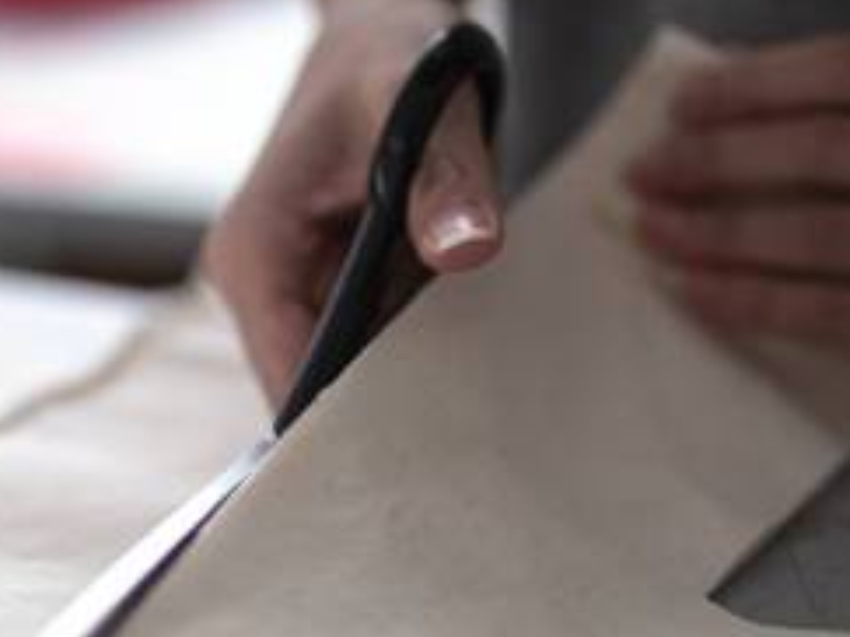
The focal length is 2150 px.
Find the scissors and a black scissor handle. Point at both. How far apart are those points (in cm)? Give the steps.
Scissors: at (323, 365), depth ≈ 47.1 cm
Black scissor handle: at (390, 204), depth ≈ 47.2 cm
Gap across the image ≈ 3.8 cm
Depth gap = 47.2 - 47.1 = 0.1 cm
Distance = √(gap across the image² + depth gap²) = √(3.8² + 0.1²) = 3.8 cm
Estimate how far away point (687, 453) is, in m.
0.488
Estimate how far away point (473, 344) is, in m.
0.479
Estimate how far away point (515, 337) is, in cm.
49.0
